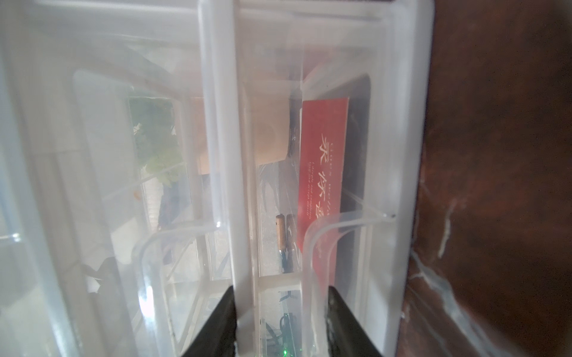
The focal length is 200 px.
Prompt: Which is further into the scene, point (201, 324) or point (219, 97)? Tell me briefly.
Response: For point (201, 324) versus point (219, 97), the deeper object is point (201, 324).

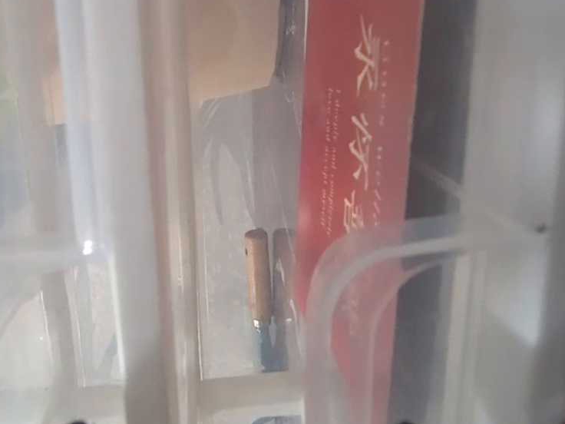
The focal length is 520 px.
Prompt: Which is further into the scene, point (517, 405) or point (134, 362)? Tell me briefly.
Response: For point (517, 405) versus point (134, 362), the deeper object is point (517, 405).

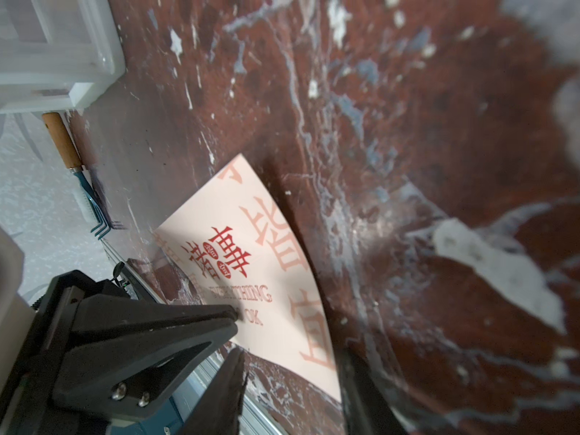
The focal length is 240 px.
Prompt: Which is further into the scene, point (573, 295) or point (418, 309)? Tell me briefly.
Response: For point (573, 295) versus point (418, 309), the deeper object is point (418, 309).

